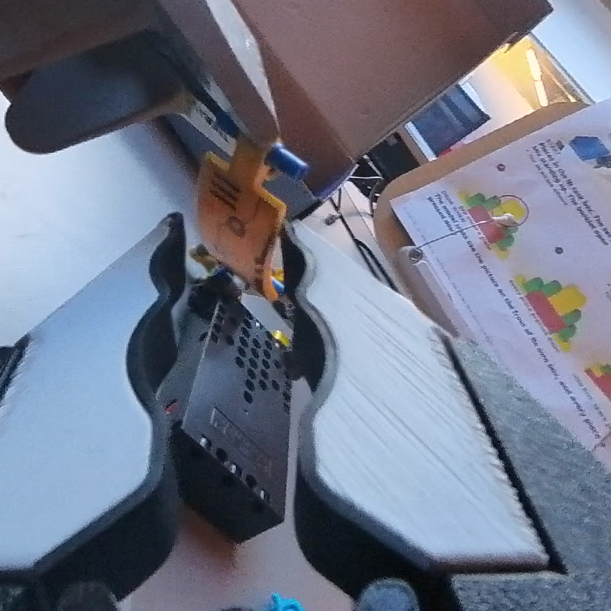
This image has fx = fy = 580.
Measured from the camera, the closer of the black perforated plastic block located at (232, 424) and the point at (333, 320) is the point at (333, 320).
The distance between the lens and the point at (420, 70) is 62.4 cm.
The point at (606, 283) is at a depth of 49.9 cm.
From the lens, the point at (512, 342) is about 48.2 cm away.
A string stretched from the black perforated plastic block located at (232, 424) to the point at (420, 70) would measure 52.0 cm.
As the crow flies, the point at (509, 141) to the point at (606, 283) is 14.6 cm.
